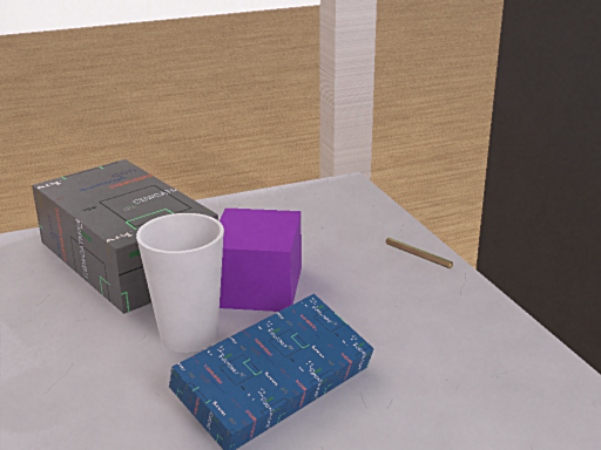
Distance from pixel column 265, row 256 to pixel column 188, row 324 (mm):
98 millimeters
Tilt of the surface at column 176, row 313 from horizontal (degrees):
84°
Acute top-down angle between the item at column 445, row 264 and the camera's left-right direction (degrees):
42°
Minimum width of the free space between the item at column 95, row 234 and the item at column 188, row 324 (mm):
36 millimeters
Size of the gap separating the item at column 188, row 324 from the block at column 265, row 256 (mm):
16 millimeters
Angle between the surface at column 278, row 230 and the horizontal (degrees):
0°
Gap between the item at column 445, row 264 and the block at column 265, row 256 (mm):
103 millimeters
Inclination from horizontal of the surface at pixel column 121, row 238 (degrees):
0°
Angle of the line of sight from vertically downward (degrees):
63°
